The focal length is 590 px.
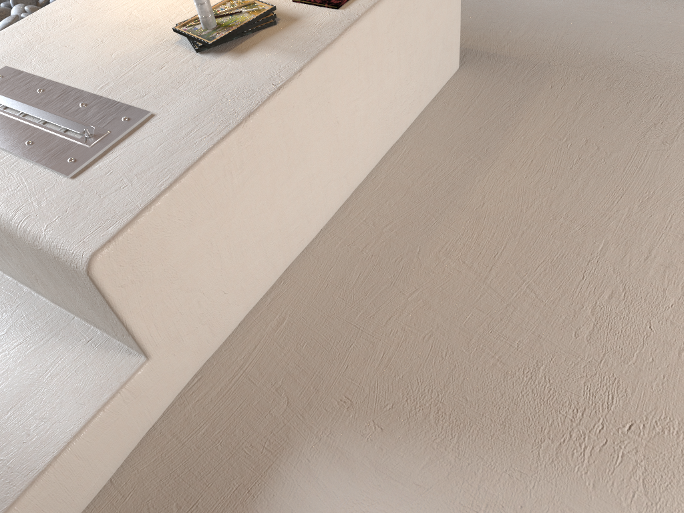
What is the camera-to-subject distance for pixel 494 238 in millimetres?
1948

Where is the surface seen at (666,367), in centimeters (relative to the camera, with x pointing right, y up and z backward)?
(86, -29, -156)

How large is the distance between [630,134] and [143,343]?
1.84m

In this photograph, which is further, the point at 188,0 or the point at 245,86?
the point at 188,0

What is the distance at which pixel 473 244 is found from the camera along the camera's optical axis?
1940 mm

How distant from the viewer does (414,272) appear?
190cm

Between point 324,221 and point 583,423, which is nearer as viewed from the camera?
point 583,423

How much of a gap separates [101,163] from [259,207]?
17.5 inches

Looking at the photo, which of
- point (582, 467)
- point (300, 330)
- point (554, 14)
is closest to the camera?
point (582, 467)

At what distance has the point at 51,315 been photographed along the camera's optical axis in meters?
1.72

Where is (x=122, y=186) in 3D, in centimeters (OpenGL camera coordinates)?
(-54, 17, -146)

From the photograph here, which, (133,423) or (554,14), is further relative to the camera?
(554,14)

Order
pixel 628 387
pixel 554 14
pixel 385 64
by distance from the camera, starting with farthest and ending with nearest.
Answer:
pixel 554 14
pixel 385 64
pixel 628 387

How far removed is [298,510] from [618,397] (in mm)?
862

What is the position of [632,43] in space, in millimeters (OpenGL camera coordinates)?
(1270, 928, -2591)

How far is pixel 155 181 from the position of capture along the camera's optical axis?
4.76 feet

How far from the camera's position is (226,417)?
1.64 metres

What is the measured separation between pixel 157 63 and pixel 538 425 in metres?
1.54

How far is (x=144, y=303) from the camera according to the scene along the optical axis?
58.2 inches

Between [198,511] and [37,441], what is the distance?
425mm

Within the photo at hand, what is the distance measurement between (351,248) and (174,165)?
2.37 ft

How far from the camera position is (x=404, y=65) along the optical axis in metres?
2.19

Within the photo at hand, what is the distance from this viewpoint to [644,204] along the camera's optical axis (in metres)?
1.95
